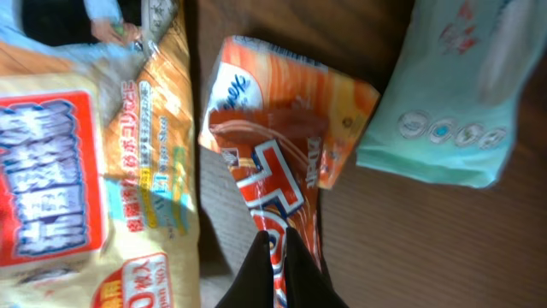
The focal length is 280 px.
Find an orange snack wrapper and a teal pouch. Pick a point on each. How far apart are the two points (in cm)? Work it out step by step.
Orange snack wrapper: at (268, 78), depth ≈ 12.6 cm
Teal pouch: at (439, 137), depth ≈ 13.1 cm
Difference across the image ≈ 8.5 cm
Depth difference = 13.1 - 12.6 = 0.5 cm
Total distance = √(difference across the image² + depth difference²) = √(8.5² + 0.5²) = 8.5 cm
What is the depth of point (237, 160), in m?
0.121
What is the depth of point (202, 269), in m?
0.178
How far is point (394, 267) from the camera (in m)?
0.176
